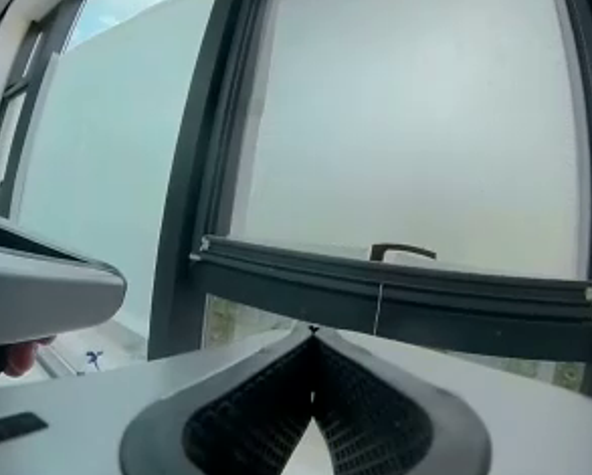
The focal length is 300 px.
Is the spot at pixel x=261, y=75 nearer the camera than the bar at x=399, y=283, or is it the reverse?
The bar at x=399, y=283 is closer.
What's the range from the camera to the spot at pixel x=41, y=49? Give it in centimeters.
It's 146.3 centimeters away.
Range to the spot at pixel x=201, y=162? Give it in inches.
Roughly 27.7 inches from the viewpoint.
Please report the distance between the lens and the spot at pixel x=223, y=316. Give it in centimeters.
The spot at pixel x=223, y=316 sits about 80.1 centimeters away.
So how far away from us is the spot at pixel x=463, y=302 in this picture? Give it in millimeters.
Around 472 millimeters.
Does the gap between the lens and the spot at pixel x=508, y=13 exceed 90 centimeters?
No
